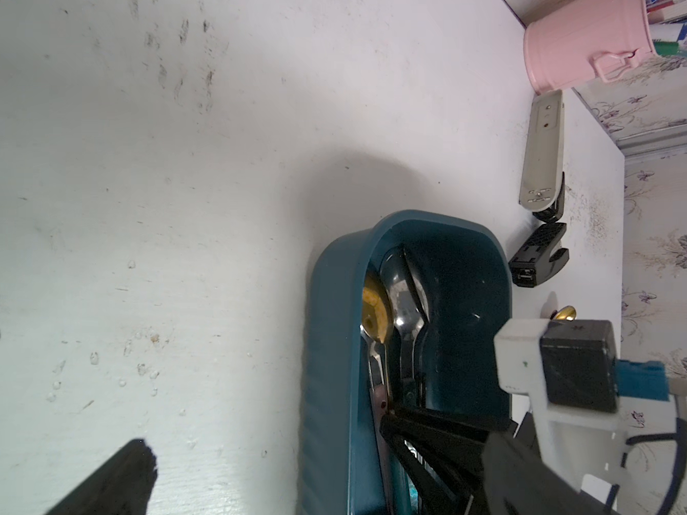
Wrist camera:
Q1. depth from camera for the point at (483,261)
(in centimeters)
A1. Around 28.1 cm.

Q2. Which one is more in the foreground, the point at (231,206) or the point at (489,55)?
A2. Closer: the point at (231,206)

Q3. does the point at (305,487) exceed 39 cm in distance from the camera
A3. no

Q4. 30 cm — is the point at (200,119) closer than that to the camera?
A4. yes

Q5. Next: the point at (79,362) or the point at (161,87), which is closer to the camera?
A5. The point at (79,362) is the nearer one.

